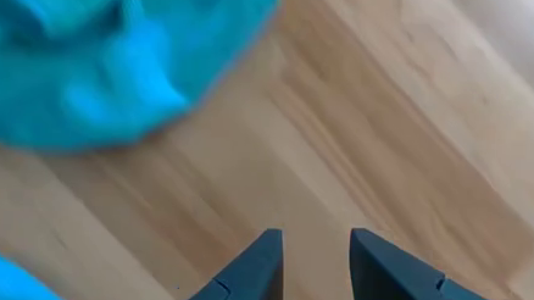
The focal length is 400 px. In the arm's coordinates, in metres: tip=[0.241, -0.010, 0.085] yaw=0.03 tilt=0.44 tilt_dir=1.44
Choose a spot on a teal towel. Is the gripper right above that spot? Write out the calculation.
Teal towel: pixel (55, 53)
Going straight down, the gripper lands at: (291, 227)
Gap right in the image: about -0.110 m
Gap up in the image: about 0.079 m
Image right, in the arm's axes = (cos(yaw), sin(yaw)) = (cos(0.03), sin(0.03)) = (1.000, 0.030)
Image up, in the arm's axes = (-sin(yaw), cos(yaw)) = (-0.030, 1.000)
Move = gap right * image right + gap up * image up = -0.110 * (1.000, 0.030) + 0.079 * (-0.030, 1.000) = (-0.112, 0.076) m
New position = tip + move = (0.241, -0.010) + (-0.112, 0.076) = (0.129, 0.066) m
Length of the move = sqrt((-0.112)^2 + 0.076^2) = 0.135 m
Lined up (within 0.02 m)? 0.135 >= 0.02, so no
